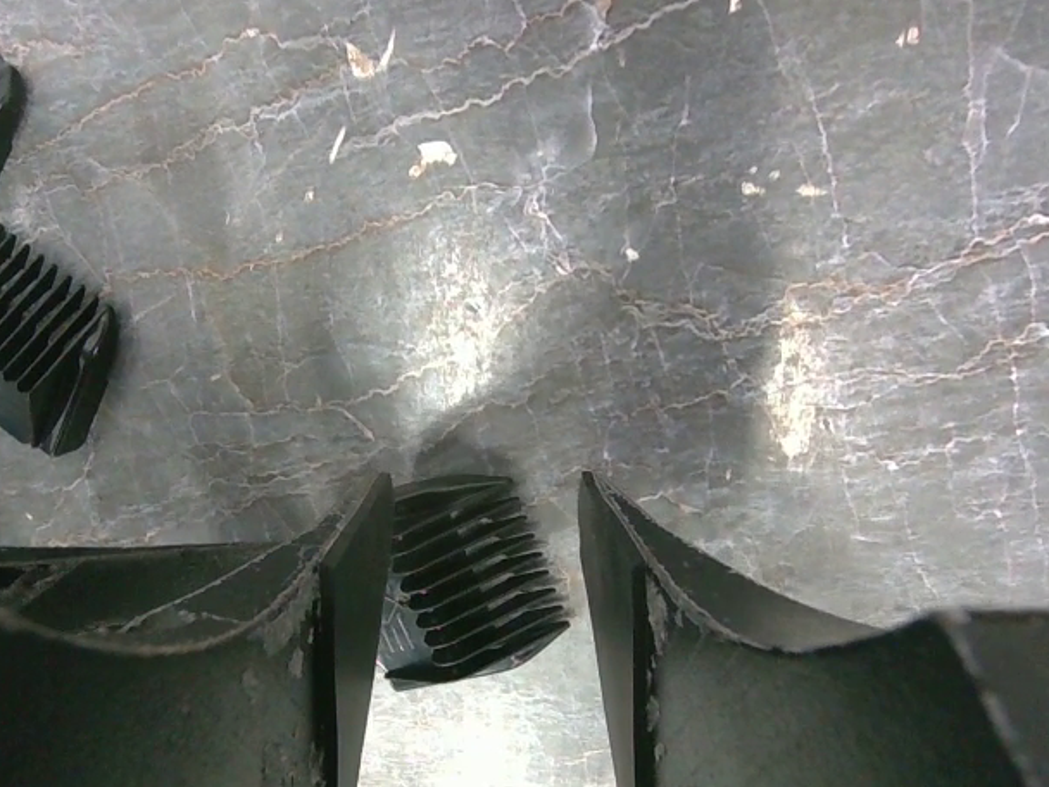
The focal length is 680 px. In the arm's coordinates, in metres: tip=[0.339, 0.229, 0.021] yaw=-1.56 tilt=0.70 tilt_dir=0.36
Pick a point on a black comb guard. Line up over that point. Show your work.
Black comb guard: at (473, 601)
Where the gripper would land: (495, 478)
Offset right in the picture ~ -0.003 m
Offset up in the picture ~ -0.026 m
Picture right, in the arm's axes = (cos(yaw), sin(yaw)) = (cos(-1.56), sin(-1.56)) = (0.011, -1.000)
Picture up, in the arm's axes = (-sin(yaw), cos(yaw)) = (1.000, 0.011)
Move = offset right * picture right + offset up * picture up = -0.003 * (0.011, -1.000) + (-0.026) * (1.000, 0.011) = (-0.026, 0.003) m
Target = tip + move = (0.339, 0.229) + (-0.026, 0.003) = (0.313, 0.232) m
Distance to move = sqrt((-0.026)**2 + 0.003**2) = 0.026 m
Lined up to begin with (within 0.02 m)? 0.026 >= 0.02, so no
